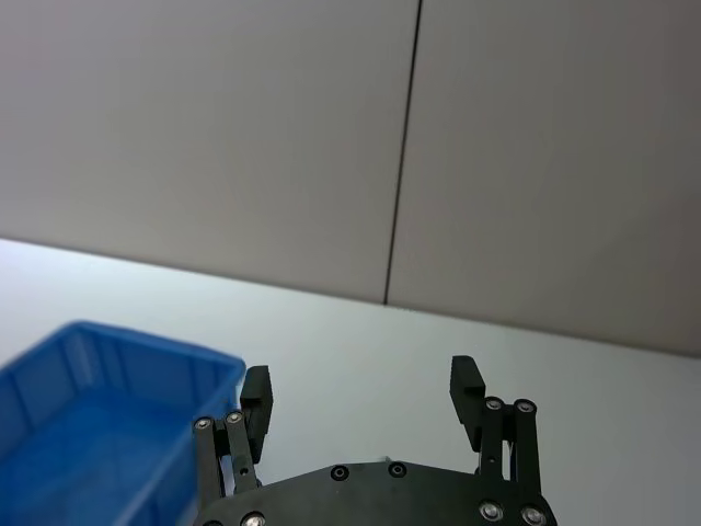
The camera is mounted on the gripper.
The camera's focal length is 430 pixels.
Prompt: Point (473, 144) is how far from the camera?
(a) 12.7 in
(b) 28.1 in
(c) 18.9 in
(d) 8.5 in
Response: (c) 18.9 in

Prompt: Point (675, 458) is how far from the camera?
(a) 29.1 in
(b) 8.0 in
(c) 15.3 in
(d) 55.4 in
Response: (c) 15.3 in

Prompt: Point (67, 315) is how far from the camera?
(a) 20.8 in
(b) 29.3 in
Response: (a) 20.8 in

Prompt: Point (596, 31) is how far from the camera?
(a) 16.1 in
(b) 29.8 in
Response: (a) 16.1 in

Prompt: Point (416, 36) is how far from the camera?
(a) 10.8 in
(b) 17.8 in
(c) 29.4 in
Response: (b) 17.8 in

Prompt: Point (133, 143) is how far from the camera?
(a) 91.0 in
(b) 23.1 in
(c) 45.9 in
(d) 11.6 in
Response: (b) 23.1 in

